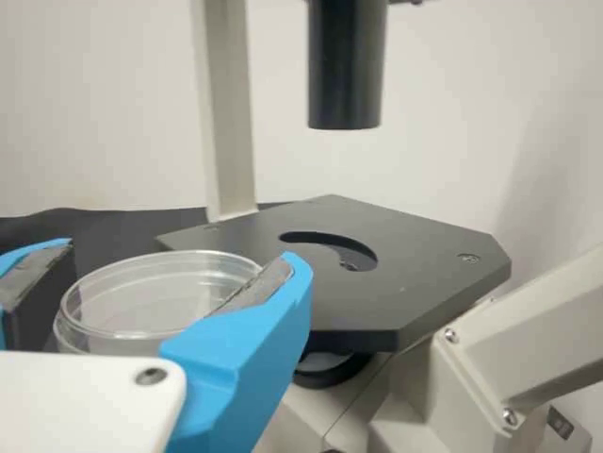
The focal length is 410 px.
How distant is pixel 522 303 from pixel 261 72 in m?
0.894

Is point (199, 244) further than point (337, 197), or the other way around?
point (337, 197)

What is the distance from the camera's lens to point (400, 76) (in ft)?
2.574

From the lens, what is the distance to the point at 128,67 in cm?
93.8

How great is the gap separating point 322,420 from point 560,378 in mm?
134

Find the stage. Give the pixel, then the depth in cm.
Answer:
(396, 274), 22.7 cm

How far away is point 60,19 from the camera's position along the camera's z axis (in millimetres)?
892

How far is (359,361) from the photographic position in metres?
0.261

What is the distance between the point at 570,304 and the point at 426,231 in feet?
0.462

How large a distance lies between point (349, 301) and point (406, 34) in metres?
0.697

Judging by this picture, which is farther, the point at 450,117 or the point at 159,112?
the point at 159,112

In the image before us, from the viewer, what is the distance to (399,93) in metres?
0.796

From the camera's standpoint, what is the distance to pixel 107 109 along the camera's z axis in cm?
96.0

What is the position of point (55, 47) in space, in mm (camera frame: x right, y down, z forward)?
(-540, -389, 907)

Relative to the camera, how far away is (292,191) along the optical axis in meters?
1.038

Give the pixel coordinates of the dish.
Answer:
(142, 302)

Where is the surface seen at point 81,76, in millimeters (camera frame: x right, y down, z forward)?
(-496, -334, 933)

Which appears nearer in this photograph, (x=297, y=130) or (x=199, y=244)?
(x=199, y=244)

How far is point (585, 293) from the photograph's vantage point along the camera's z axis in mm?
146
